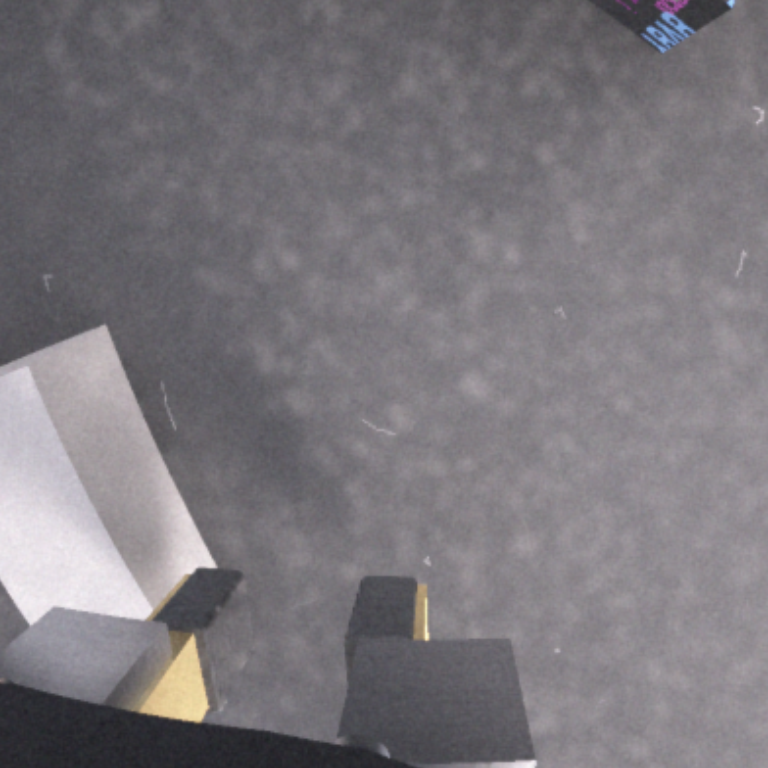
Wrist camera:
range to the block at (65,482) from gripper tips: 49 millimeters
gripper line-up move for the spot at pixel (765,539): 87 millimeters right, 10 millimeters up
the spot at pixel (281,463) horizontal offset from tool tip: 6 millimeters left
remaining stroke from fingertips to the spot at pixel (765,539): 5 millimeters
